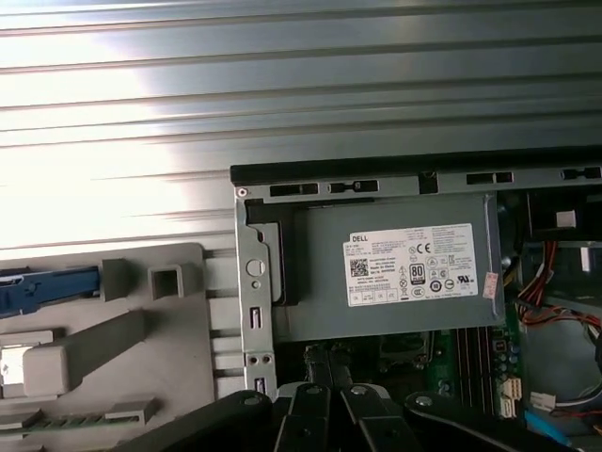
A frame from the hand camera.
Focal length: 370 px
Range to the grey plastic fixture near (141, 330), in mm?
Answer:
355 millimetres, roughly.
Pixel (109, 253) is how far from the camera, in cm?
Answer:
Roughly 36.5 centimetres from the viewpoint.
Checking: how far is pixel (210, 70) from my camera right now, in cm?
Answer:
Roughly 37.7 centimetres from the viewpoint.
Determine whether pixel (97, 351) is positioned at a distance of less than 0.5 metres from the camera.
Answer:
yes
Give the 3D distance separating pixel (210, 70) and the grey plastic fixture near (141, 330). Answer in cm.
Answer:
I get 26.7 centimetres.
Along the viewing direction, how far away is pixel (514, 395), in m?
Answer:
0.348 metres or so.
